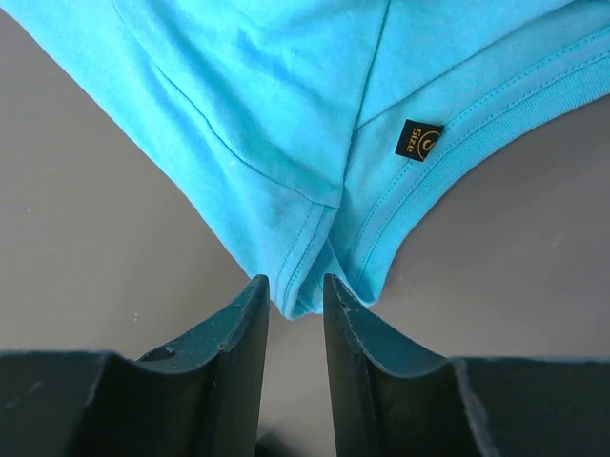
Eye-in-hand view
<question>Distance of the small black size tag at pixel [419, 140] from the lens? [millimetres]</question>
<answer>162 millimetres</answer>
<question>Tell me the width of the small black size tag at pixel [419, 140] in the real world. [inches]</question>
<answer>0.6 inches</answer>
